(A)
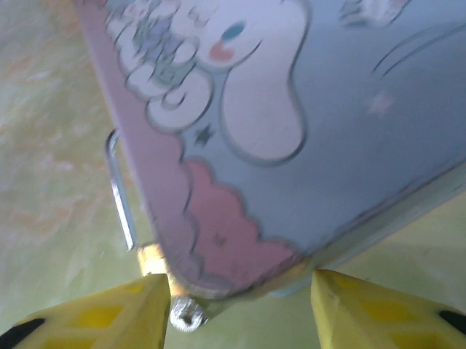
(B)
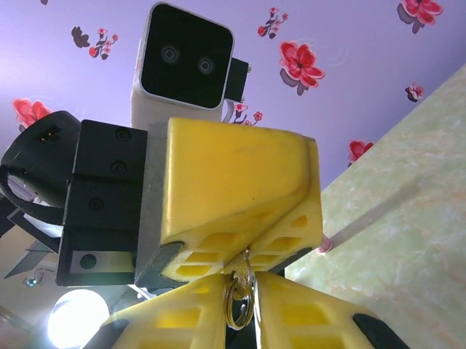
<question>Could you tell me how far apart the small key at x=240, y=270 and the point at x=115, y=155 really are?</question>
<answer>2.8 inches</answer>
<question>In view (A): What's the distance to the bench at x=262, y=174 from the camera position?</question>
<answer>2.8 inches</answer>
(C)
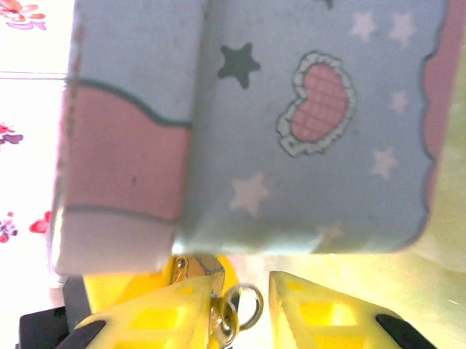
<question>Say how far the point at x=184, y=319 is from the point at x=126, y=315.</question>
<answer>0.5 inches</answer>
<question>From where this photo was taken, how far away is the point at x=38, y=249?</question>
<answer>25.7 inches</answer>
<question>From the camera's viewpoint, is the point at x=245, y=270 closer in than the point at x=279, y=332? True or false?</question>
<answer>false</answer>
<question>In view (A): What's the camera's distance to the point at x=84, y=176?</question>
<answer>7.5 inches</answer>
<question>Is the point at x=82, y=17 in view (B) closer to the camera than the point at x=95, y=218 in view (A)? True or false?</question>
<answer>false</answer>
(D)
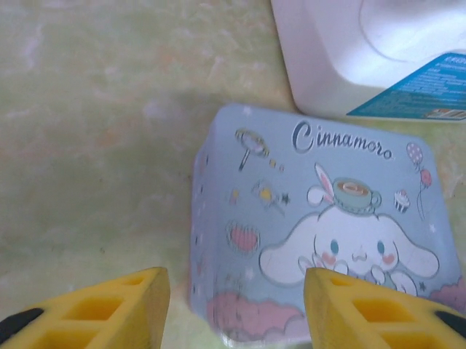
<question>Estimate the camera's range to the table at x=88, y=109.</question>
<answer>8.4 inches</answer>
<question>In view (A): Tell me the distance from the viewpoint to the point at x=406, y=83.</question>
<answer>2.5 inches</answer>
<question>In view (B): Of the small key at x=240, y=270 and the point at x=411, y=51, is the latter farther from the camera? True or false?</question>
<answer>true</answer>
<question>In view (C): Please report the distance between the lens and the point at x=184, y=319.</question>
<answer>2.6 inches</answer>
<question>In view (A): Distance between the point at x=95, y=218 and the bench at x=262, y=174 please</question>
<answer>5.5 inches</answer>
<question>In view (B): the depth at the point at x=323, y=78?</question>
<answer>24.8 inches</answer>
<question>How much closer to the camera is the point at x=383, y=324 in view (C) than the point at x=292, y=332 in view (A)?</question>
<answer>2.2 inches</answer>
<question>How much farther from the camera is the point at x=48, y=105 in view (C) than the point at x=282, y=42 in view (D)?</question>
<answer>18.1 inches</answer>
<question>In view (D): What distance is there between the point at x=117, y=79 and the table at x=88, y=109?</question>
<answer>1.4 inches</answer>
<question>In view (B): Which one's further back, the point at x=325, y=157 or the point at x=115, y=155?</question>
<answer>the point at x=325, y=157</answer>
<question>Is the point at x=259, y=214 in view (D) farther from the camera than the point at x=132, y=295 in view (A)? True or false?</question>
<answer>true</answer>
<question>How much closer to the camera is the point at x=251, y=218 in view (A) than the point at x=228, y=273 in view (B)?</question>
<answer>1.0 inches</answer>
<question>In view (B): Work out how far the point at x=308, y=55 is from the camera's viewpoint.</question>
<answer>24.2 inches</answer>
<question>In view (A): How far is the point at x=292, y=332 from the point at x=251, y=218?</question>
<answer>2.9 inches</answer>
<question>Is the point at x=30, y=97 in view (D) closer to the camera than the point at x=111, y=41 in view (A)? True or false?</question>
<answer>false</answer>
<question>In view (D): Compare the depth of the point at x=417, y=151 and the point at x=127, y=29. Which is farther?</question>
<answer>the point at x=127, y=29</answer>
